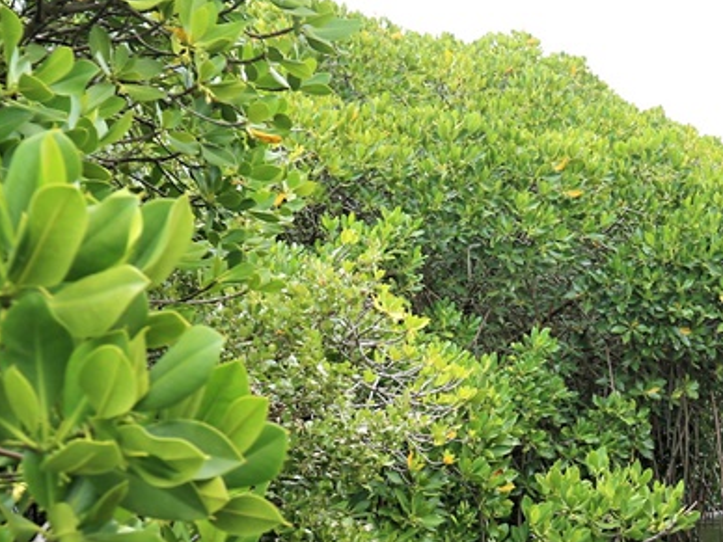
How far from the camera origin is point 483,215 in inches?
352

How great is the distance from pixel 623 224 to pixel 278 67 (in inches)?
262

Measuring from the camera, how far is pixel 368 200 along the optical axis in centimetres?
881

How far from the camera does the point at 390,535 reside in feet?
19.2

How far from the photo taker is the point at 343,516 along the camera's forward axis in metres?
5.36

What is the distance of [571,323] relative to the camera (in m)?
9.54

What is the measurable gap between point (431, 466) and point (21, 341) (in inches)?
217

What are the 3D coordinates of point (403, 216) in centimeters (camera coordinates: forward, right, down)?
(783, 24, -30)

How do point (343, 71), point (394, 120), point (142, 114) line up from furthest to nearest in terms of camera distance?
1. point (343, 71)
2. point (394, 120)
3. point (142, 114)

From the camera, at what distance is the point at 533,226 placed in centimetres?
884

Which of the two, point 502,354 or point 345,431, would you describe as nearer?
point 345,431

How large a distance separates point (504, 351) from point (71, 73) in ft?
23.7

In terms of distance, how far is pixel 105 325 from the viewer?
1.16 m

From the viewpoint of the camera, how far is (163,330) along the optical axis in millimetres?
1332

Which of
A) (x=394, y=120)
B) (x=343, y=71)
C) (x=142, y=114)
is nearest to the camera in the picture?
(x=142, y=114)

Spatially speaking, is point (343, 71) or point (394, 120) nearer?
point (394, 120)

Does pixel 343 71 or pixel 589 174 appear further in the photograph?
pixel 343 71

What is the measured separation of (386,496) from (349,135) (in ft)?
10.0

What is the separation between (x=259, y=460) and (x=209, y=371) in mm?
172

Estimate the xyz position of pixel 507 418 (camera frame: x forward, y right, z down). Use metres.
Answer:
(6.96, 0.74, 0.75)

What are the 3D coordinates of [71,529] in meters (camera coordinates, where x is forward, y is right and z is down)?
(1.15, -0.24, 0.21)

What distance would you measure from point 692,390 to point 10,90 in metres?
7.81

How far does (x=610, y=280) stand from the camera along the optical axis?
30.3 ft
